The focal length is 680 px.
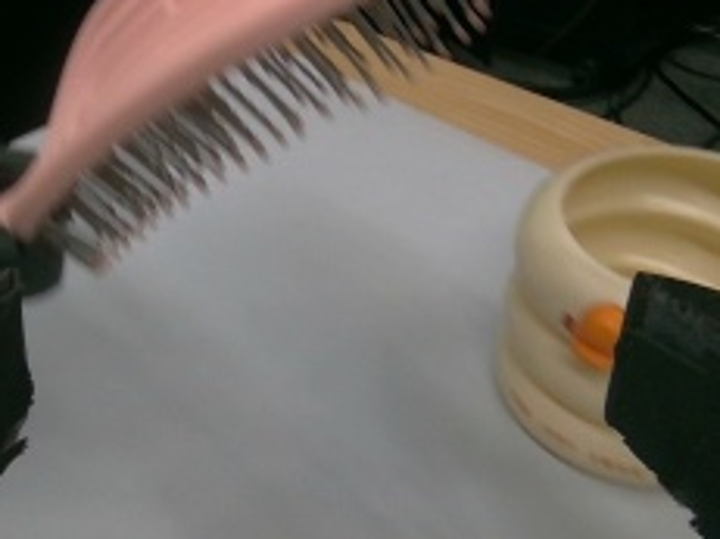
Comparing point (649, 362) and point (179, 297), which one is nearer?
point (649, 362)

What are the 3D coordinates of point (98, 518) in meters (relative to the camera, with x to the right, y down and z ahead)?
(-0.109, 0.105, 0.269)

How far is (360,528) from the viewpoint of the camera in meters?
0.269

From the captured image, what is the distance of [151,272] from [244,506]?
0.155 meters

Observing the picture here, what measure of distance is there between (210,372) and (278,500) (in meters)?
0.075

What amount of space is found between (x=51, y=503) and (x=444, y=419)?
17.4 cm

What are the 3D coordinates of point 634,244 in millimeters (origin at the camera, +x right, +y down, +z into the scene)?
(103, -10, 281)

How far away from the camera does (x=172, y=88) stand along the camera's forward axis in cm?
12.7

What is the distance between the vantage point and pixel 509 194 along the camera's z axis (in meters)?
0.415

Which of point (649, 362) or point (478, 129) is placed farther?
point (478, 129)

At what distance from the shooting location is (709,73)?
173.3 centimetres

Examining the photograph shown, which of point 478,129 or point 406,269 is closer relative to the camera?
point 406,269

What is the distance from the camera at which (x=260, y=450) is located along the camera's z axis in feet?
0.961

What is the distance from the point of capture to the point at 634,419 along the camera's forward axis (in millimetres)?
93

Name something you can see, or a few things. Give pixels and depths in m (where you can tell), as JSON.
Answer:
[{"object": "bowl", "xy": [681, 269]}, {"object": "brush", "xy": [244, 4], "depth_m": 0.123}]

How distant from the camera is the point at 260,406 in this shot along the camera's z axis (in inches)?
12.19

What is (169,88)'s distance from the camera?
12.8 centimetres

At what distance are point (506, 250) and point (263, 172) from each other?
161 mm
